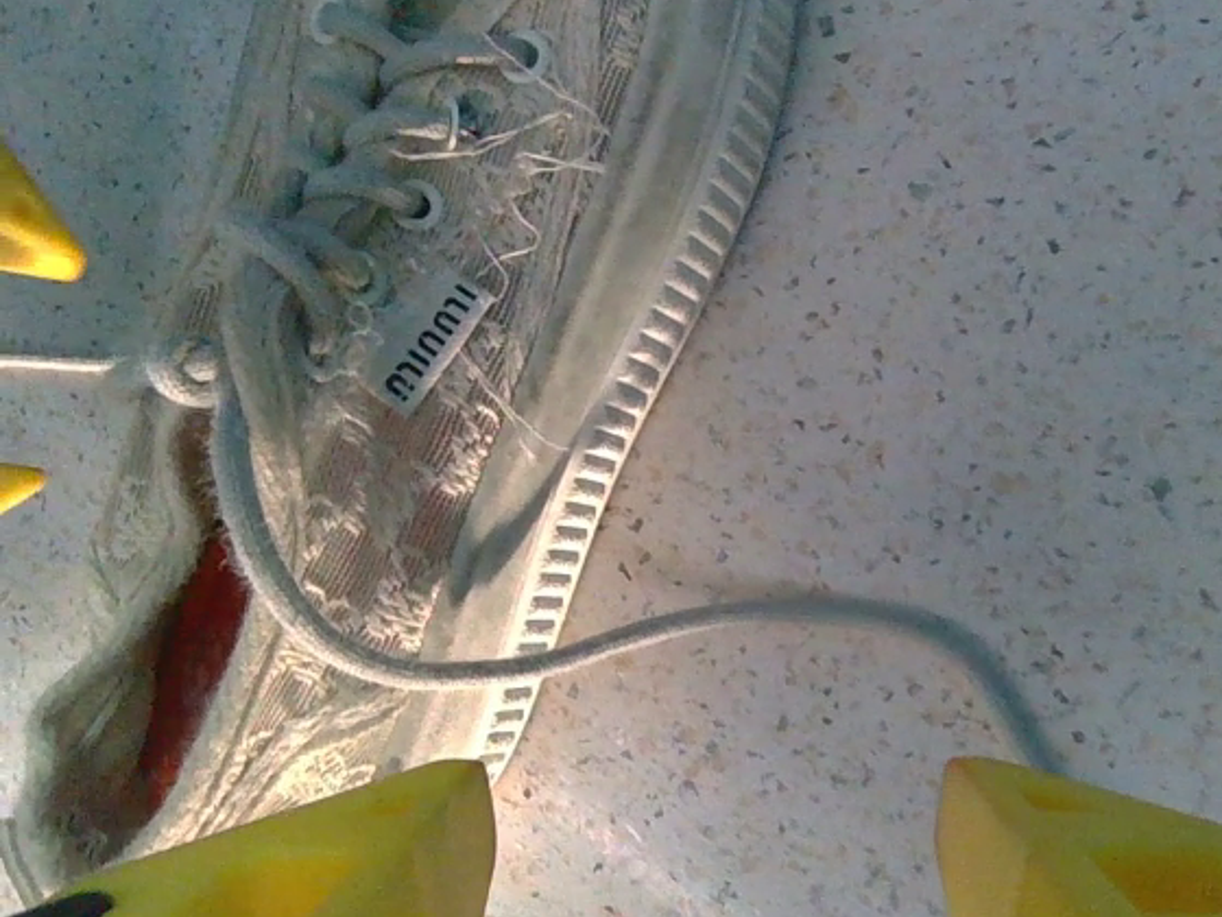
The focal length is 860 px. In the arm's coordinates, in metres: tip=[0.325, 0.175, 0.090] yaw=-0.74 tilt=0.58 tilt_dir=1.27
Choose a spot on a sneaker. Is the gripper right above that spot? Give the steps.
Sneaker: pixel (483, 191)
Going straight down, the gripper lands at: (822, 682)
Offset right in the picture ≈ -0.047 m
Offset up in the picture ≈ 0.086 m
Picture right, in the arm's axes = (cos(yaw), sin(yaw)) = (cos(-0.74), sin(-0.74)) = (0.738, -0.674)
Picture up, in the arm's axes = (-sin(yaw), cos(yaw)) = (0.674, 0.738)
Move = offset right * picture right + offset up * picture up = -0.047 * (0.738, -0.674) + 0.086 * (0.674, 0.738) = (0.023, 0.095) m
Target = tip + move = (0.325, 0.175) + (0.023, 0.095) = (0.348, 0.270) m
Distance to move = sqrt(0.023^2 + 0.095^2) = 0.098 m
Lined up (within 0.02 m)? 0.098 >= 0.02, so no
